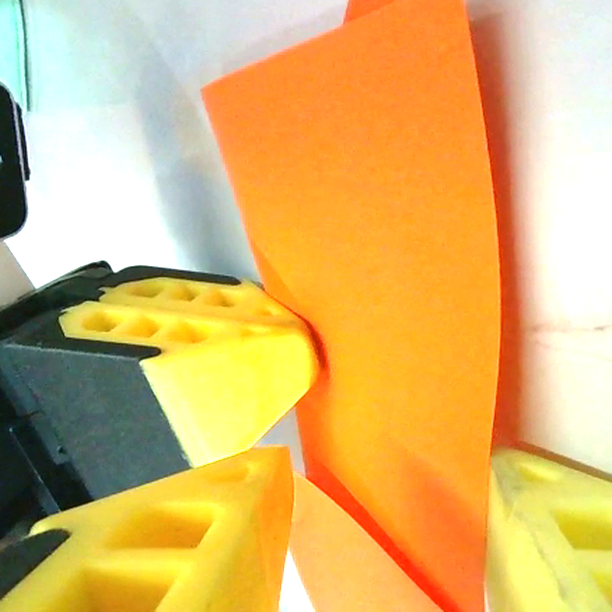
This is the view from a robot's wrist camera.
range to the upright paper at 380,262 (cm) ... 10
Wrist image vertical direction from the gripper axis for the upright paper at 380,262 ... up
